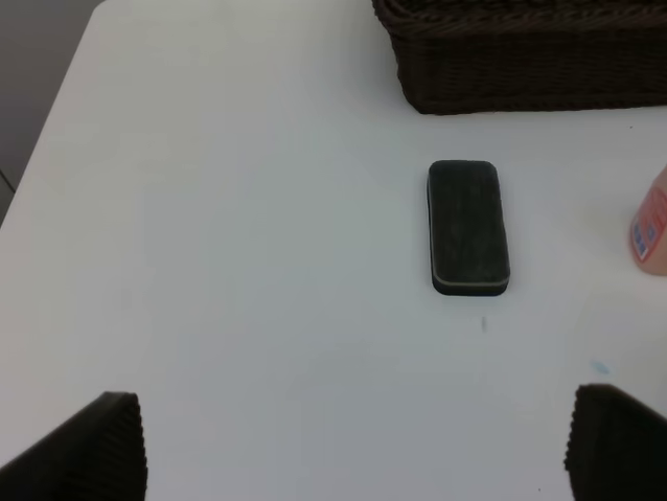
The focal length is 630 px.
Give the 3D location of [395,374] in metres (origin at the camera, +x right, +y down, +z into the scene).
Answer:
(0.039, 0.077, 0.393)

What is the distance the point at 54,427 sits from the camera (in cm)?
38.1

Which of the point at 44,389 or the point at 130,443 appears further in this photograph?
the point at 44,389

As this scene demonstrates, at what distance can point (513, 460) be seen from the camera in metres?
0.361

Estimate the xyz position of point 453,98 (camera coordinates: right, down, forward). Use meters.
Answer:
(0.094, -0.119, 0.502)

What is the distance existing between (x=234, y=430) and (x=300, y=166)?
212mm

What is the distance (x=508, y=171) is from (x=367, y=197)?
4.36 inches

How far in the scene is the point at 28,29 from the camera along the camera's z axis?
2.220 ft

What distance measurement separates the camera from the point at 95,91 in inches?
21.72

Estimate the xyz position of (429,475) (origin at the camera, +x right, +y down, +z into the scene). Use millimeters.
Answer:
(54, 127, 358)

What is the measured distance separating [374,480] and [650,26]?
34.3 cm

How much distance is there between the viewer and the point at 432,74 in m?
0.480

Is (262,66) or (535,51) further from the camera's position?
(262,66)

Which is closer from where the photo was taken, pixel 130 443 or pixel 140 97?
pixel 130 443

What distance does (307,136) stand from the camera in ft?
1.687

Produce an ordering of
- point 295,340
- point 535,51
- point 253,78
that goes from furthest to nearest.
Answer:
point 253,78 → point 535,51 → point 295,340

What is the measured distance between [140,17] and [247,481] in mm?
451

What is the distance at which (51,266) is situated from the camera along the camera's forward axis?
0.449 metres

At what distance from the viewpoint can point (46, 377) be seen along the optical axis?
401 mm

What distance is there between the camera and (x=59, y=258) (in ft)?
1.486

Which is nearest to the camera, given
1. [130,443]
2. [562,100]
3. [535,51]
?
[130,443]

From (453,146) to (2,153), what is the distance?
23.72 inches

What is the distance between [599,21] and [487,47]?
0.074 m
